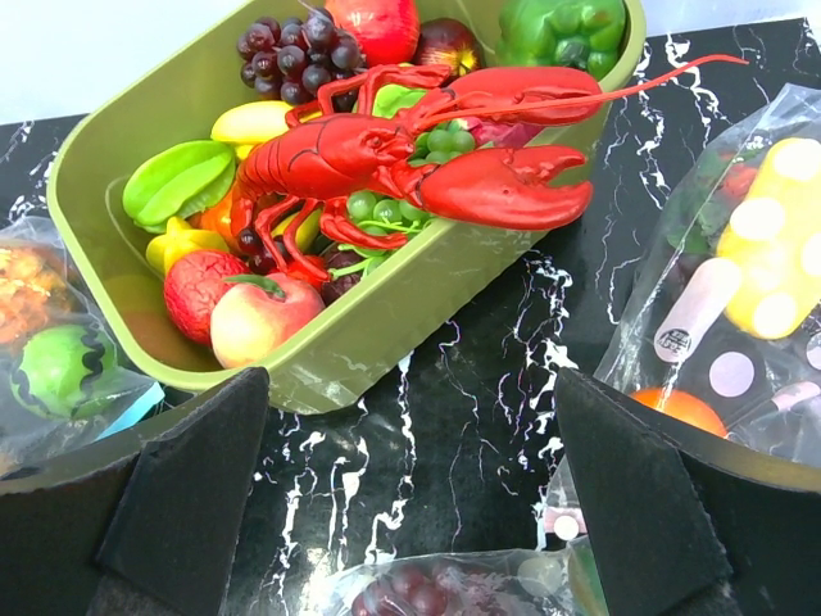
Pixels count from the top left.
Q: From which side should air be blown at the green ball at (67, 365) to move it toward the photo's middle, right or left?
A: left
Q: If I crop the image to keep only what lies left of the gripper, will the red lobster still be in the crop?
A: yes
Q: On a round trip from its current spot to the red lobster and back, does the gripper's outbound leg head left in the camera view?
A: yes
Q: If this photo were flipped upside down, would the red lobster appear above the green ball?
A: no
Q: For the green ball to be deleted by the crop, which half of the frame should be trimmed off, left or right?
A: left
